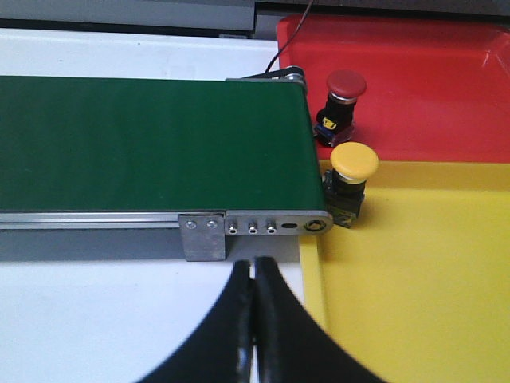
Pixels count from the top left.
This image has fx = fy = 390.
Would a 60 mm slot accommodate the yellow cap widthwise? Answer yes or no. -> yes
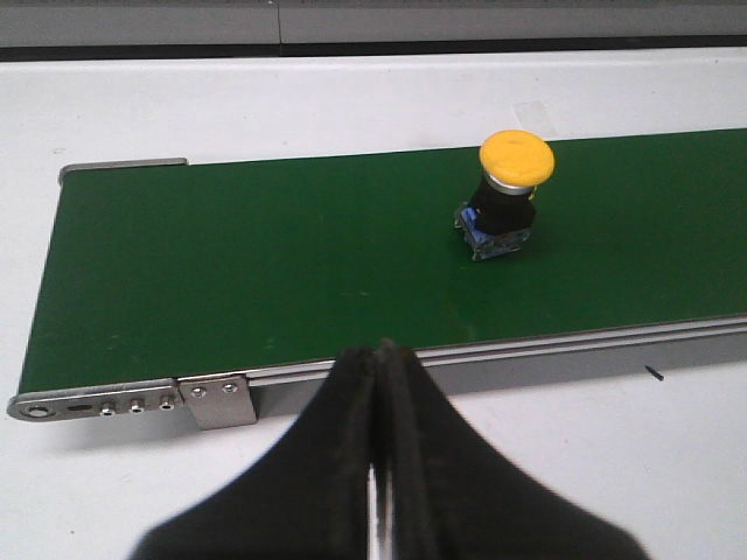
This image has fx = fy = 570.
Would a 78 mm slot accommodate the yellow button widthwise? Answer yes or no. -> yes
